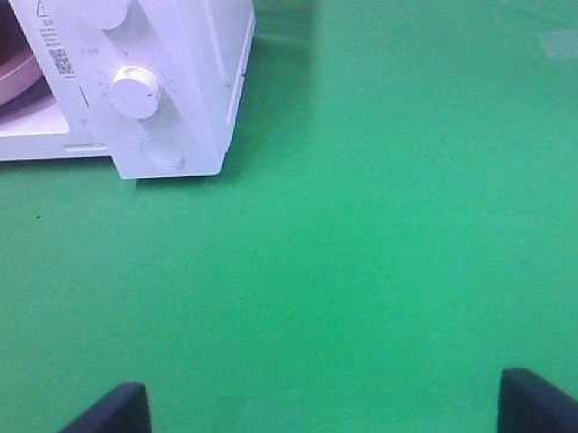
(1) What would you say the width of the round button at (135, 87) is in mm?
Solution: 36 mm
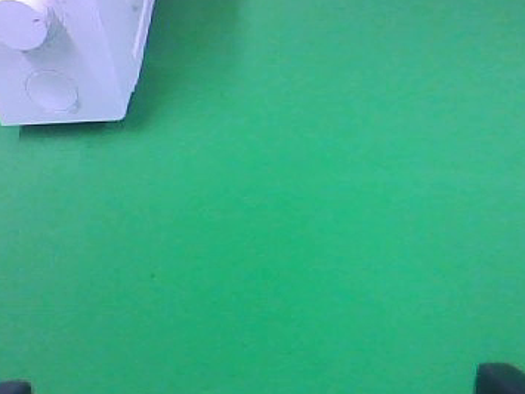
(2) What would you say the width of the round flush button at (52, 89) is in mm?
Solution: 34 mm
